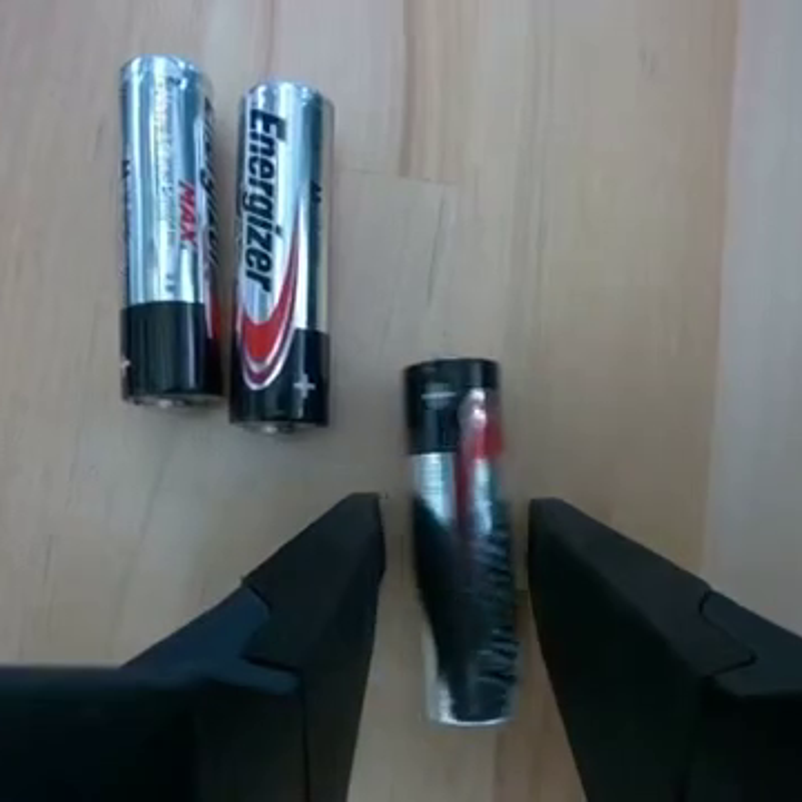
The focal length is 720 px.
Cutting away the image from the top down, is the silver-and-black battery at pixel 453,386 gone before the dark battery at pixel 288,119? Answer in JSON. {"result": "no"}
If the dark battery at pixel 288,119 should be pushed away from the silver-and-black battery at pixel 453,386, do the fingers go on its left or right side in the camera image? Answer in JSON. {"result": "right"}
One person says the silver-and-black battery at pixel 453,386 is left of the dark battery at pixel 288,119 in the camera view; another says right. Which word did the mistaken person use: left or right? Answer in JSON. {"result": "left"}
